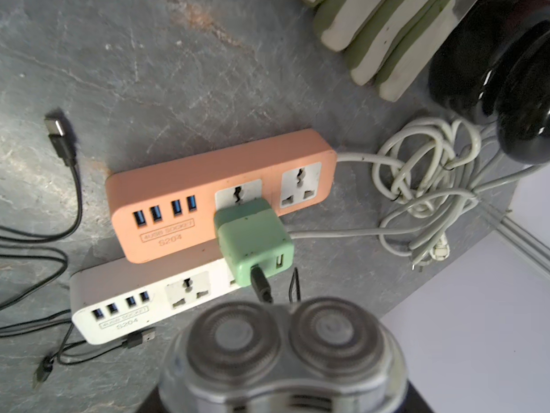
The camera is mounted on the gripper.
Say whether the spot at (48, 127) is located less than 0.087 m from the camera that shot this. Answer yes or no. No.
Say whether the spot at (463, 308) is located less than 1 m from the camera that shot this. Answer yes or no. Yes.
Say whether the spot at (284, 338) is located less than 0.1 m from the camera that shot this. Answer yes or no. Yes.
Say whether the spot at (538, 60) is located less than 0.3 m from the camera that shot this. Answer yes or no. Yes.
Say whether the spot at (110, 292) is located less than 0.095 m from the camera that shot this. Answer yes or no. No.
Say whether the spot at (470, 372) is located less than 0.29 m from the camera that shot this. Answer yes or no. No.
